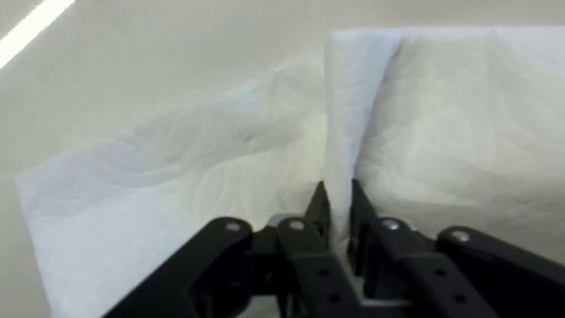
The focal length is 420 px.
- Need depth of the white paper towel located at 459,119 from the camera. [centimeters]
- Close to 16.8 cm.
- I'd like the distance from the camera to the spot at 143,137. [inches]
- It's 6.8 in away.
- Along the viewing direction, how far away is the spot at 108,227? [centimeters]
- Estimated at 17.2 cm.
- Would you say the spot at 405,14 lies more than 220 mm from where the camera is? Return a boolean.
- false
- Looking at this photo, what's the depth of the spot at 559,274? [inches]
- The spot at 559,274 sits about 4.1 in away.
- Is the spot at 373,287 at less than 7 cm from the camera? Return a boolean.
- false
